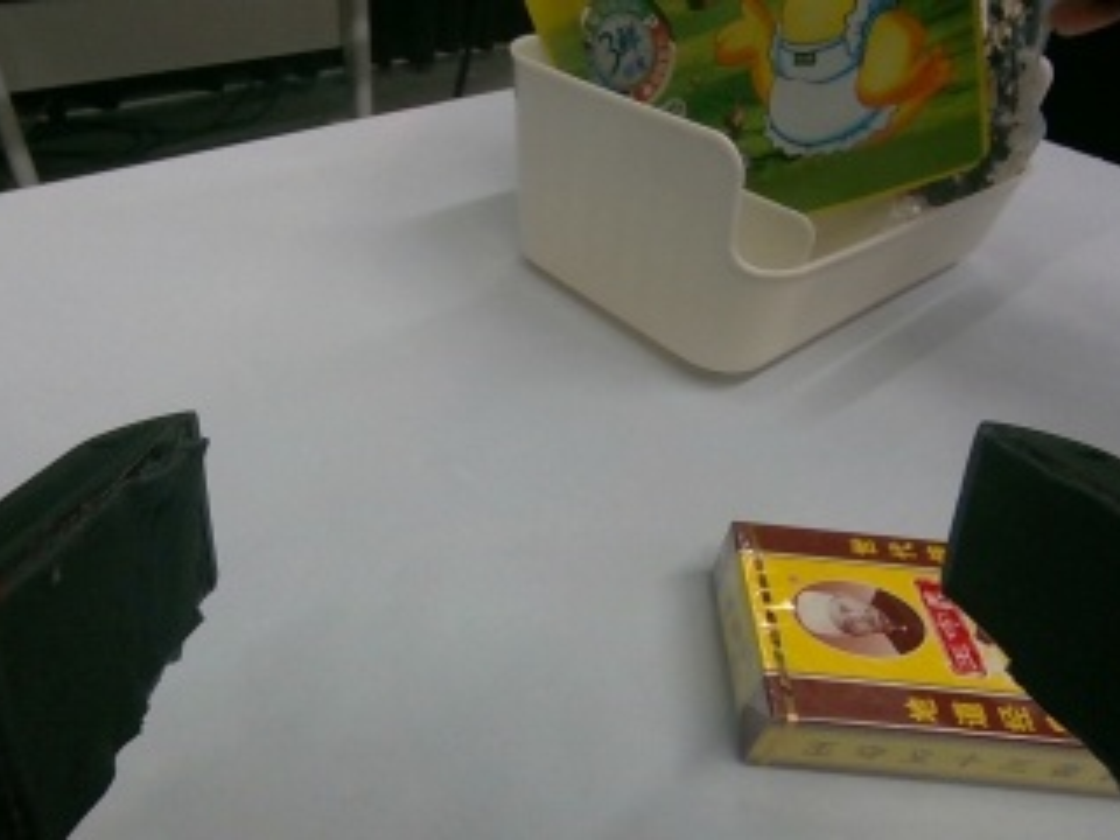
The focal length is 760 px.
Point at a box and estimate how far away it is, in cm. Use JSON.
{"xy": [876, 691], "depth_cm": 17.2}
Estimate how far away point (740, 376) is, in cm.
29.6
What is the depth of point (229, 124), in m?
1.955
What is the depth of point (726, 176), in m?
0.233
